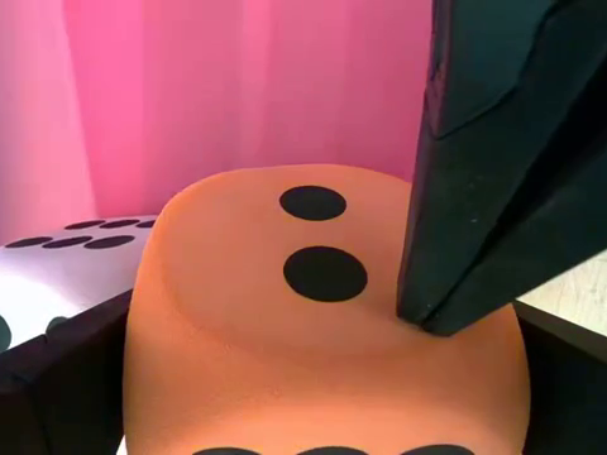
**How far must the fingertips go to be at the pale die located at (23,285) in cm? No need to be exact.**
9 centimetres from the fingertips.

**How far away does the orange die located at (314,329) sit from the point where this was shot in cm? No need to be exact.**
I'd estimate 7 centimetres.

